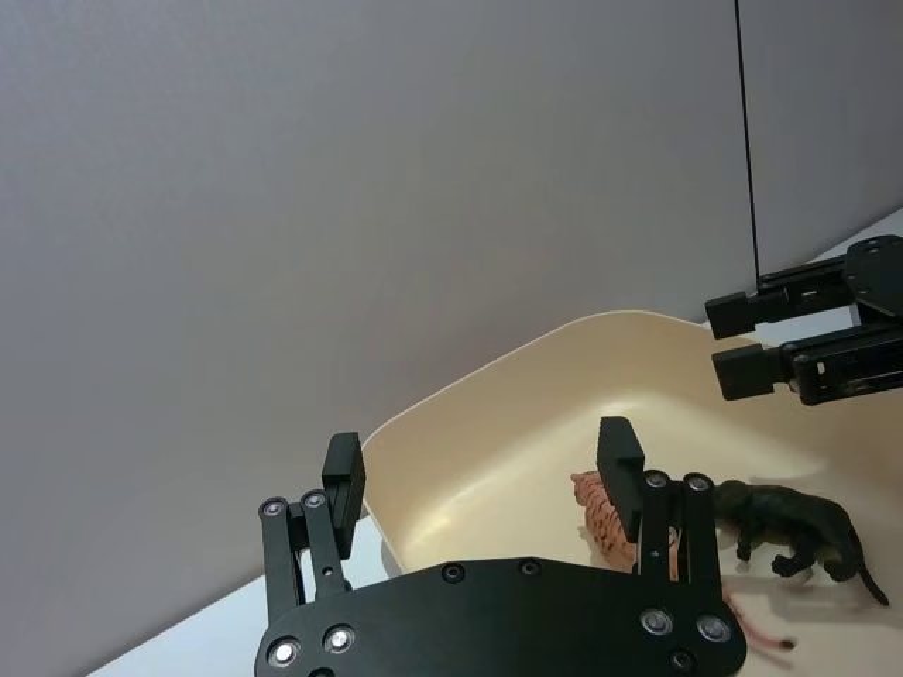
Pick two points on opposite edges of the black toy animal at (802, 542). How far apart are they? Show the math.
True size ~ 4.3 cm
Edges: (793, 575), (816, 496)
Apparent size = sqrt((816 - 793)**2 + (575 - 496)**2) = 82 px
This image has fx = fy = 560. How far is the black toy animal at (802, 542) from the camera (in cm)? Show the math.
Distance from the camera = focal length * true size / apparent size = 560 * 4.3 / 82 = 29.4 cm
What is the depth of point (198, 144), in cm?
30.6
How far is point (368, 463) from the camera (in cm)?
36.0
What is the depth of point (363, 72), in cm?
33.7
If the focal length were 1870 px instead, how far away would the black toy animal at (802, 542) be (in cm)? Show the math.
Distance from the camera = focal length * true size / apparent size = 1870 * 4.3 / 82 = 98.1 cm
